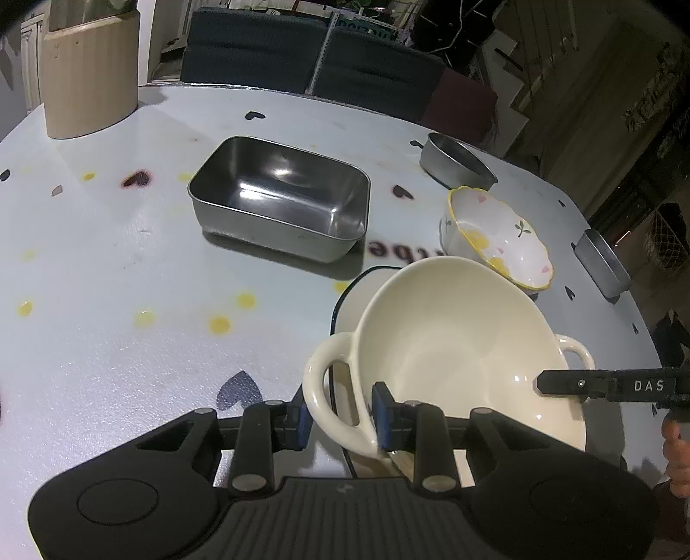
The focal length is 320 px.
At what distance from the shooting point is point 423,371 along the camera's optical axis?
204mm

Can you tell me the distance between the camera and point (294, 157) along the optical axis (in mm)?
258

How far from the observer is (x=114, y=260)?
0.194 m

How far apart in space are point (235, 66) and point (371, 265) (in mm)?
784

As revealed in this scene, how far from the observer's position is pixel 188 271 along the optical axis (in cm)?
21.1

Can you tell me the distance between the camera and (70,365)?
147 millimetres

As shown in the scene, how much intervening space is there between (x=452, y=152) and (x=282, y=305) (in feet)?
1.185

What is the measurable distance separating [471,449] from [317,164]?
255 millimetres

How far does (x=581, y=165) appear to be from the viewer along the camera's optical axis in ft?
6.400

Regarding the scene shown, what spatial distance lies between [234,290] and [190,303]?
0.109ft

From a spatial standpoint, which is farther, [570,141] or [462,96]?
[570,141]

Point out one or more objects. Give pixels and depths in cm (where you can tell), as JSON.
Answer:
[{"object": "table", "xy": [130, 267], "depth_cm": 19.6}, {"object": "cream two-handled bowl", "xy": [457, 345], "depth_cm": 22.1}, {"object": "beige ribbed container", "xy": [91, 73]}, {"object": "rectangular steel tray", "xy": [280, 198], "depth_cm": 27.8}]

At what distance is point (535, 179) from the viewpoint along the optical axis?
24.03 inches

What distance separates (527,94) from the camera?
5.260 feet

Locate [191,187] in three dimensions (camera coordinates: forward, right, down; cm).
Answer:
(19.1, -10.6, -8.7)

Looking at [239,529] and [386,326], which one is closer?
[239,529]

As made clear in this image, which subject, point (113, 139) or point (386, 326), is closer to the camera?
point (386, 326)

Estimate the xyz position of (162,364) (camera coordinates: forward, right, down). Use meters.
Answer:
(0.173, -0.112, 0.031)
